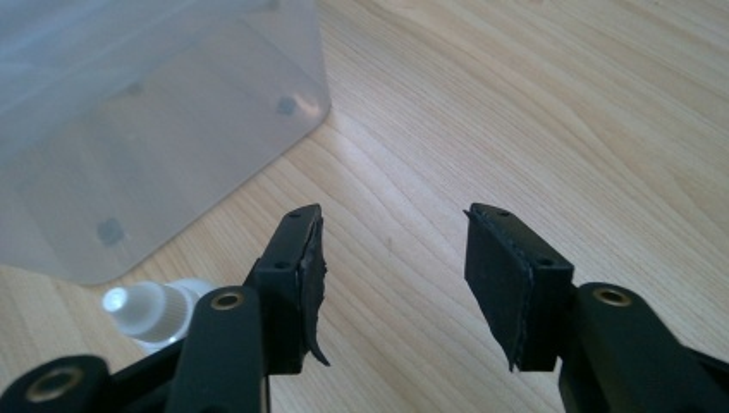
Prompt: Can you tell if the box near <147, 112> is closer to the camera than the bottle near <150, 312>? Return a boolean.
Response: false

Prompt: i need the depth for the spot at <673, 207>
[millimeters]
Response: It's 188 millimeters away.

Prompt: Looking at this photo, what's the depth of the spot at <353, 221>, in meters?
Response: It's 0.194 meters away.

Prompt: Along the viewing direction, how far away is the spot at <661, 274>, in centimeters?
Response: Depth: 17.4 centimeters.

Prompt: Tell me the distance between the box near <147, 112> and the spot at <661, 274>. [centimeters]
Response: Approximately 23.2 centimeters.

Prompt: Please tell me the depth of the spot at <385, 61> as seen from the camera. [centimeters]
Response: Its depth is about 24.1 centimeters.

